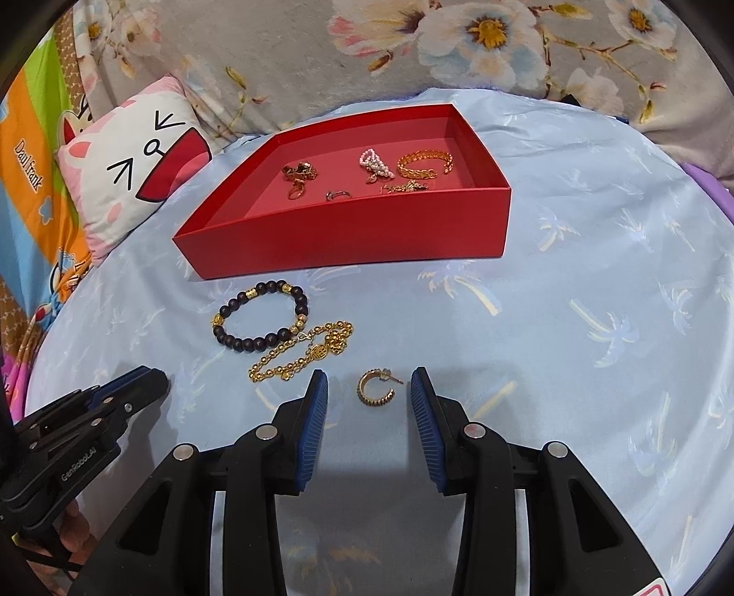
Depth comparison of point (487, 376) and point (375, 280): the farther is point (375, 280).
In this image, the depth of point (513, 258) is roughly 6.4 inches.
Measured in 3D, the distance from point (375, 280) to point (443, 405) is 4.0 inches.
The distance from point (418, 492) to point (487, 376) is 2.4 inches.
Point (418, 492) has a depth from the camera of 3.8 inches.
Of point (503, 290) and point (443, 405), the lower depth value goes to point (443, 405).
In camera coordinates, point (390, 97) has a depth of 16.6 inches.
